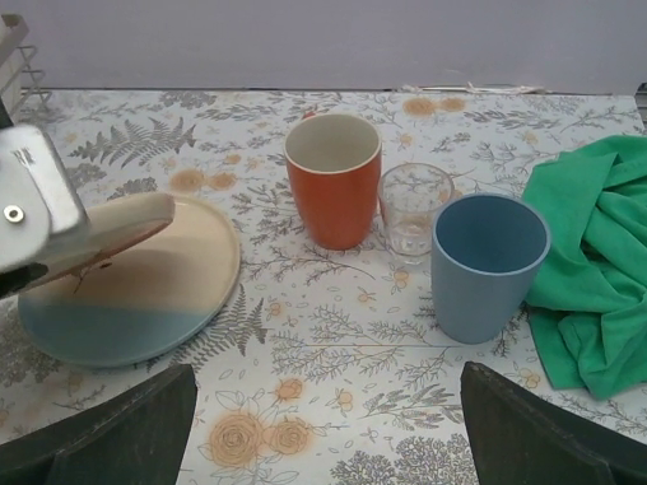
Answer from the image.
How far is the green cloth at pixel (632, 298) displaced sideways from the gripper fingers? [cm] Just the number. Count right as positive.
20.5
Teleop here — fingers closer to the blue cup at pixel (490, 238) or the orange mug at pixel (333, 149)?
blue cup
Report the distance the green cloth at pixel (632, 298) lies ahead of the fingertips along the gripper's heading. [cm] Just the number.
14.3
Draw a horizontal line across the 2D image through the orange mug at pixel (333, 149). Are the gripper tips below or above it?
below
